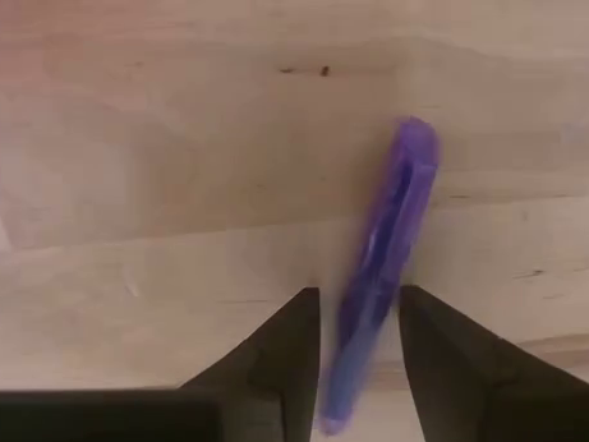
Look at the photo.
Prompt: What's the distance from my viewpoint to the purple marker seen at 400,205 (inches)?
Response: 3.8 in

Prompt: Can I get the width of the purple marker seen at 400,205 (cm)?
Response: 1.2 cm

